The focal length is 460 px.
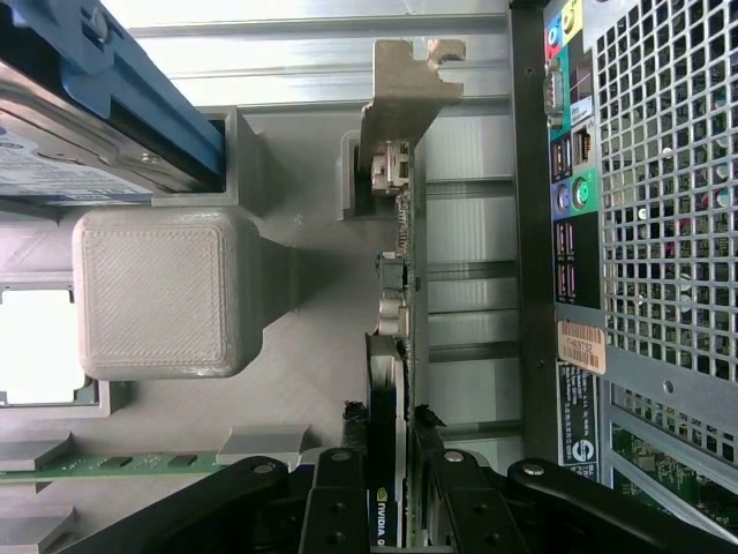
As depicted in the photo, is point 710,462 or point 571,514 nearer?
point 571,514

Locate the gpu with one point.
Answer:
(390, 380)

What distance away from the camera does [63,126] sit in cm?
9.8

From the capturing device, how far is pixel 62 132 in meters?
0.10

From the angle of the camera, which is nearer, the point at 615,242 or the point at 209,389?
the point at 615,242

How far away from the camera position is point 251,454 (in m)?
0.19

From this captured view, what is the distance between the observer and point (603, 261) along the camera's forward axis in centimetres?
16.6

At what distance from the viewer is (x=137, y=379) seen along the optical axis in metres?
0.08

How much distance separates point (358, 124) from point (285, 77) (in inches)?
1.65

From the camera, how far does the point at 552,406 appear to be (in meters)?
0.21

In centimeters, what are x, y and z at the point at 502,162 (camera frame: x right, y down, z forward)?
(6.6, -5.9, 22.1)

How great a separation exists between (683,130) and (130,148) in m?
0.15

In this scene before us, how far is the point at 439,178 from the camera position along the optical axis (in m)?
0.22

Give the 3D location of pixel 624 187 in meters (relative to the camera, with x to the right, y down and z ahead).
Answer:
(0.087, -0.032, 0.152)

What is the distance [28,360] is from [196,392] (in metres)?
0.07

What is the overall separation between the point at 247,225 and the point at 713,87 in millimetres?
120

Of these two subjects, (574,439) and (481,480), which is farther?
(574,439)

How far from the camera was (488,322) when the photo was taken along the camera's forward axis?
8.79 inches
